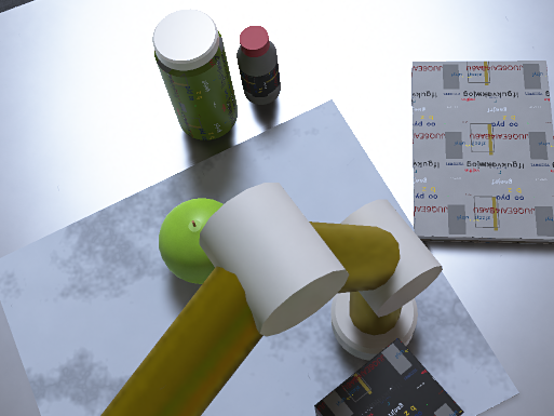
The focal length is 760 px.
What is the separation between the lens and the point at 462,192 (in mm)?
771

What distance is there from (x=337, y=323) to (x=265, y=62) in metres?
0.28

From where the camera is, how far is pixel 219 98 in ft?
2.52

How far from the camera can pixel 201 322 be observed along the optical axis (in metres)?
0.42

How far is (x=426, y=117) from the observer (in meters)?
0.81

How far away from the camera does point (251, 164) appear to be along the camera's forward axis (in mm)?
815

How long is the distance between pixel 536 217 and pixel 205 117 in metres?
0.34

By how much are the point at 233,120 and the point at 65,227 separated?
0.701 ft

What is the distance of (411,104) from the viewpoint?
82.9cm

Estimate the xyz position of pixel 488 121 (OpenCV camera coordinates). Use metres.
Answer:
(0.218, -0.089, 0.801)

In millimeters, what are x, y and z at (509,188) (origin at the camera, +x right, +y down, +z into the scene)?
(230, -19, 769)

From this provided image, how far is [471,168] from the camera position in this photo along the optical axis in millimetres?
781

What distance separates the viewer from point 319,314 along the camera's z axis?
743mm

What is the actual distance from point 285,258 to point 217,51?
36.4cm

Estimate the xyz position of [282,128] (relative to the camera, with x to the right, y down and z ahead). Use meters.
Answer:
(0.006, -0.087, 0.831)

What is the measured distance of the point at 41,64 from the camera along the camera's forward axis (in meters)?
0.89
